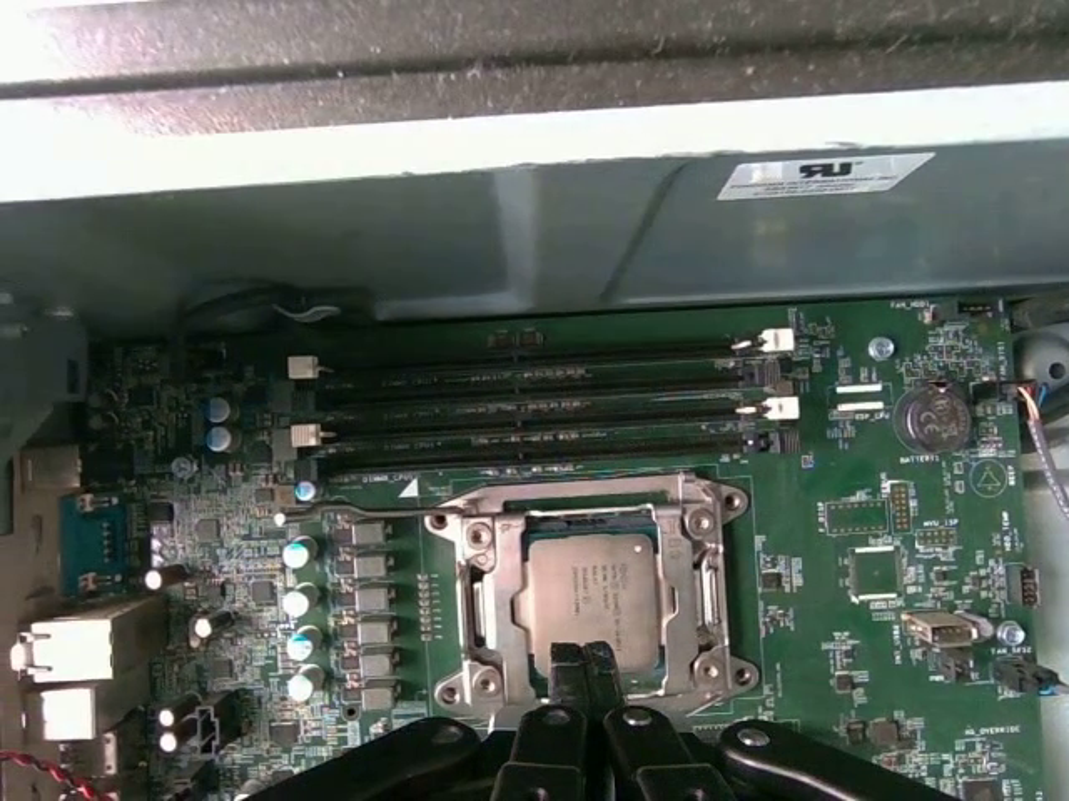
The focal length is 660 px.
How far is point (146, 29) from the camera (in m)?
0.063
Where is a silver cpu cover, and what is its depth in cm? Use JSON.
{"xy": [480, 588], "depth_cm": 20.6}
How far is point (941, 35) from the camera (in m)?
0.065
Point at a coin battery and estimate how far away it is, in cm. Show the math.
Location: (931, 419)
Opposite edges: (932, 381), (932, 453)
Size in the image = 453 - 381 = 72 px
True size ≈ 2.3 cm
Distance from the camera = focal length × true size / size in the image = 660 × 2.3 / 72 = 21.1 cm
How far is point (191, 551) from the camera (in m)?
0.212
